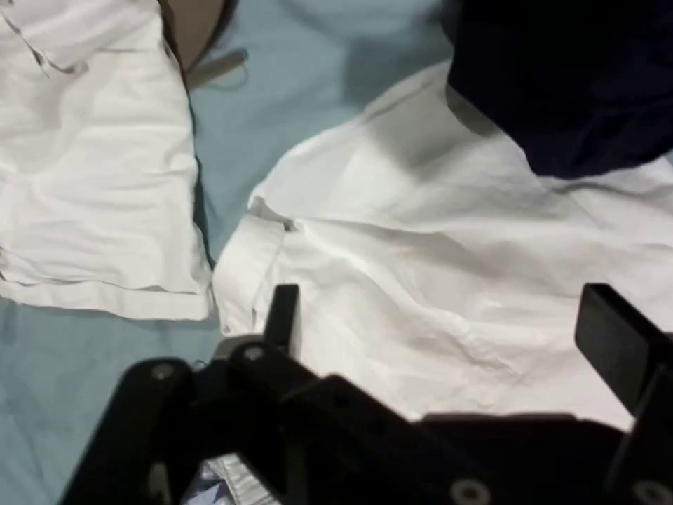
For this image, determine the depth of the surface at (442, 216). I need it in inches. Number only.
16.2
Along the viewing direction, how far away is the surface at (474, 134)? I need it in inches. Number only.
15.7
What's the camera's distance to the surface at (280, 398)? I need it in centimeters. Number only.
9.7
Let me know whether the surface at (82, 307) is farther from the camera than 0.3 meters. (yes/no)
yes
